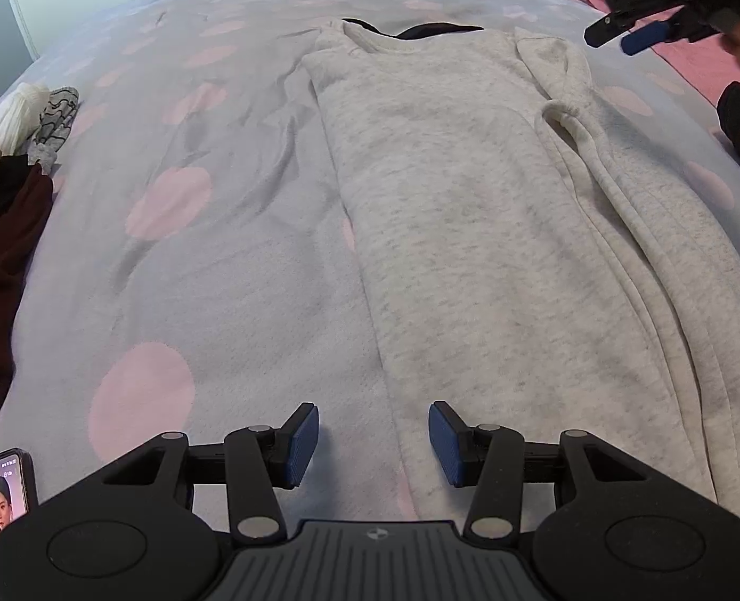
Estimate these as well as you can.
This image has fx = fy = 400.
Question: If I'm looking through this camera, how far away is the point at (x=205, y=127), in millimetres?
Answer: The camera is 305 millimetres from the point at (x=205, y=127).

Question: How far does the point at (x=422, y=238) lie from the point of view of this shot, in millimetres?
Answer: About 188 millimetres from the camera.

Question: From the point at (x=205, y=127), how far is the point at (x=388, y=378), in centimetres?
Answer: Approximately 27.9 centimetres.

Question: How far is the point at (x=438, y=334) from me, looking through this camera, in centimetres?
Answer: The depth is 16.4 centimetres.

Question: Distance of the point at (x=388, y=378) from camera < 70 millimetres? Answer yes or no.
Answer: No.

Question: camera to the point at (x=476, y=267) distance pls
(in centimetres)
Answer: The camera is 17.8 centimetres from the point at (x=476, y=267).

